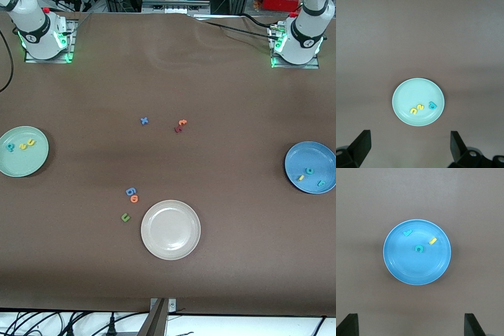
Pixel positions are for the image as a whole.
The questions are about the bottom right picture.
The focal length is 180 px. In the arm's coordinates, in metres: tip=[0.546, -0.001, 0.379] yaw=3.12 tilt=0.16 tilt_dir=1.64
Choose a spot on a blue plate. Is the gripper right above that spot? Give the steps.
Blue plate: pixel (412, 268)
Where the gripper would land: (417, 238)
Error right in the picture: about -0.018 m
Error up in the picture: about -0.091 m
Picture right, in the arm's axes = (cos(yaw), sin(yaw)) = (cos(3.12), sin(3.12)) = (-1.000, 0.022)
Picture up, in the arm's axes = (-sin(yaw), cos(yaw)) = (-0.022, -1.000)
Move = error right * picture right + error up * picture up = -0.018 * (-1.000, 0.022) + (-0.091) * (-0.022, -1.000) = (0.020, 0.091) m
Goal = tip + move = (0.546, -0.001) + (0.020, 0.091) = (0.566, 0.090) m
Distance to move = sqrt(0.020^2 + 0.091^2) = 0.093 m
Lined up (within 0.02 m)? 0.093 >= 0.02, so no
